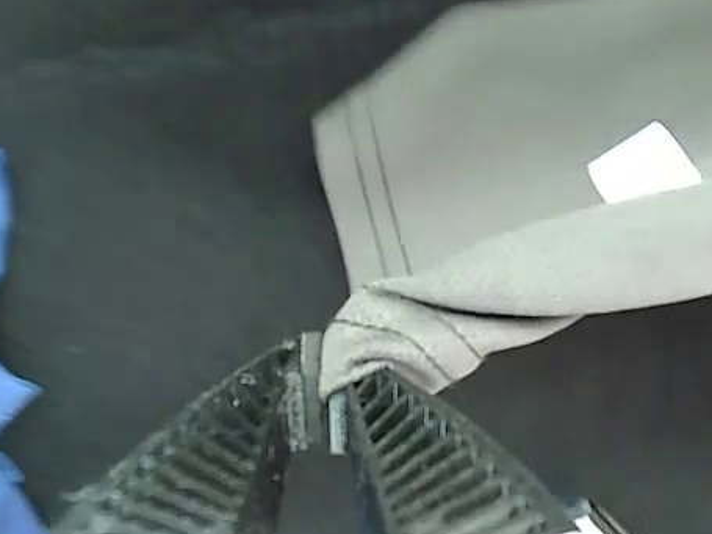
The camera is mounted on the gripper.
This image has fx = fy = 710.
From the camera's viewpoint, is the spot at (21, 360) closer in than the spot at (690, 315)?
(A) Yes (B) No
B
nearer the camera? the spot at (210, 531) or the spot at (14, 132)
(A) the spot at (210, 531) (B) the spot at (14, 132)
A
What is the depth value of the spot at (514, 152)?
(A) 9.8 inches (B) 1.1 inches (C) 2.3 inches (D) 4.7 inches
A
What depth does the camera see the spot at (14, 403) at?
(A) 2.5 inches (B) 4.1 inches (C) 6.6 inches (D) 10.9 inches
D
The spot at (21, 360) is how far from the spot at (514, 152)?
(A) 19.5 inches (B) 8.0 inches (C) 5.1 inches (D) 12.5 inches
B
Given 4 inches, is the spot at (107, 68) nearer the camera than that?
(A) Yes (B) No
B
